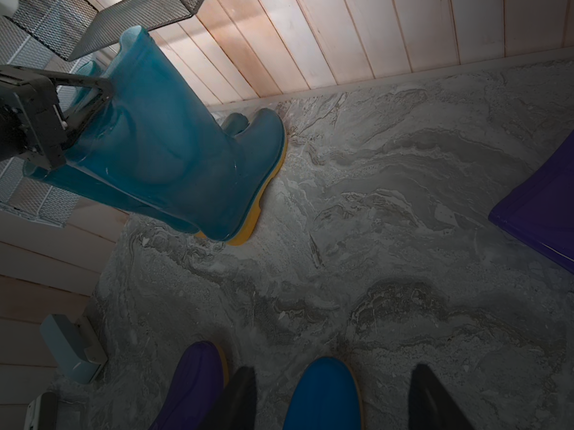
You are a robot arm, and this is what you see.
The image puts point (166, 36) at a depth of 0.677 meters.
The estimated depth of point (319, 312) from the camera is 0.435 meters.
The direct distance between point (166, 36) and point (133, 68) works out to 0.364 meters.
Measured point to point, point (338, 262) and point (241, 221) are 0.165 meters apart.
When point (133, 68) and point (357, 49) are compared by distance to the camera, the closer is point (133, 68).
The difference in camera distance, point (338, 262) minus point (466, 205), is 0.073 meters.
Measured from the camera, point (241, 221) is 0.518 meters away.
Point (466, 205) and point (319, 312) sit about 0.229 meters from each other.
